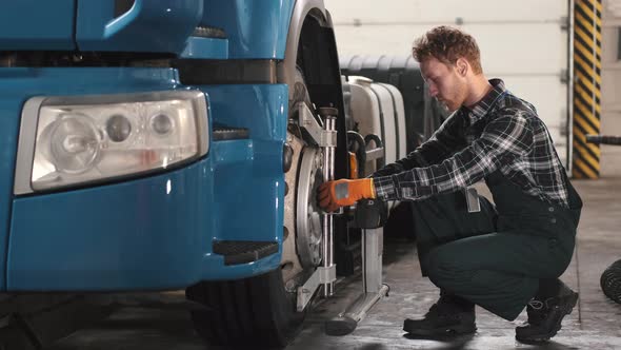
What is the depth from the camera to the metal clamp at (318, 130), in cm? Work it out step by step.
Edges: (297, 110), (336, 145)
Actual size parallel to the image plane ≈ 16.5 cm
Size in the image = √((336 - 297)² + (145 - 110)²) = 52 px
Focal length ≈ 1080 px
Depth = focal length · actual size / size in the image = 1080 · 16.5 / 52 = 342.7 cm
